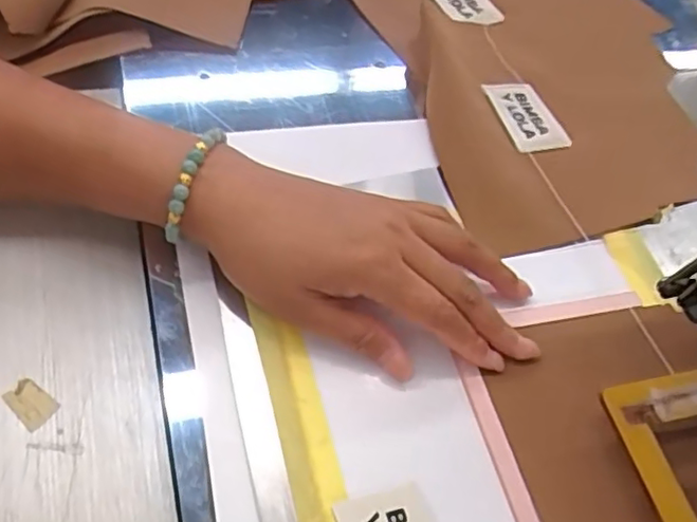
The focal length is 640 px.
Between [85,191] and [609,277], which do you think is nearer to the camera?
[85,191]

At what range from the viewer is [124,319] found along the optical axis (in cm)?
33.7

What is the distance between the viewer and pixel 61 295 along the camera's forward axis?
13.41 inches

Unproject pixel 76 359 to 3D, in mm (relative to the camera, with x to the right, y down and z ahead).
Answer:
(-139, 51, 318)

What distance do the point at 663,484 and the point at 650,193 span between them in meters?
0.183

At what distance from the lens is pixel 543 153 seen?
0.418 metres

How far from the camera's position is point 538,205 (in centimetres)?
39.7

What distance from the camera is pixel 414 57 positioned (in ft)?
1.526

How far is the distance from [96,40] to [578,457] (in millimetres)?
381

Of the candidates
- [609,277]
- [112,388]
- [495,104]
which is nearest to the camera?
[112,388]

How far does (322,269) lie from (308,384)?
0.185 ft

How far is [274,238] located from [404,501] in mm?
132

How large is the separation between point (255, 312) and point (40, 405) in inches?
4.43

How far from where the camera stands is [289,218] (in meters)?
0.298

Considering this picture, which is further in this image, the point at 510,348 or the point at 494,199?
the point at 494,199

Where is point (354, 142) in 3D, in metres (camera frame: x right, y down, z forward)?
(0.003, -0.071, 0.395)

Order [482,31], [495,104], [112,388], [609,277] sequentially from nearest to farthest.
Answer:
[112,388] < [609,277] < [495,104] < [482,31]

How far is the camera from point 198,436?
0.924 ft

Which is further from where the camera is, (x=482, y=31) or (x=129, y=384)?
(x=482, y=31)

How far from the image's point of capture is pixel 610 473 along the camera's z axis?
0.300 meters

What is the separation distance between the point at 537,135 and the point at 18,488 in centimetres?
35.5

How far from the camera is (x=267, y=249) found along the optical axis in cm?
30.0

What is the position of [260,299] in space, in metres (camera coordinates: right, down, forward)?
(-0.043, 0.019, 0.312)
